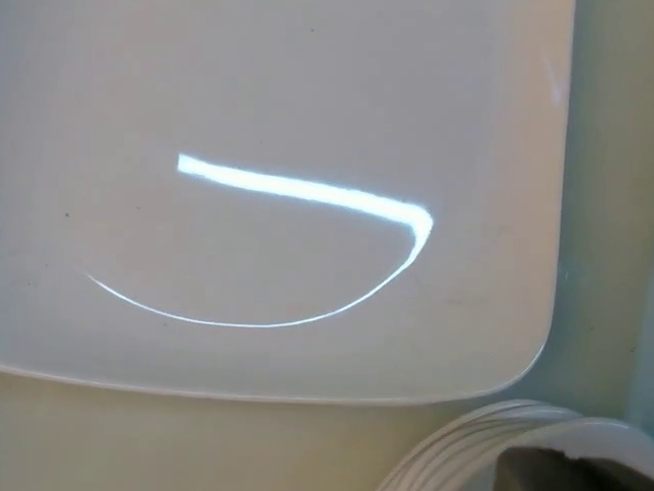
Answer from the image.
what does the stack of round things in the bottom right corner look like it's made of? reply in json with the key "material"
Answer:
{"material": "ceramic"}
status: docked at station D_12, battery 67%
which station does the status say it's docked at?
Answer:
station D_12
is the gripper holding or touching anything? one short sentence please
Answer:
it doesn't seem to be holding anything, though the dark tip at the bottom right is over the stack of round white dishes and may be touching it.
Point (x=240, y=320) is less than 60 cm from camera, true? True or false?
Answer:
true
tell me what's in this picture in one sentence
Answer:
a big white rounded-corner tray or plate with a bright curved streak of light on it, next to a stack of round white dishes on a pale surface.
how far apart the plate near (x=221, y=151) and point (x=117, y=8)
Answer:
5.8 cm
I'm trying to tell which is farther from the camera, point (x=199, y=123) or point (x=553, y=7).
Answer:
point (x=553, y=7)
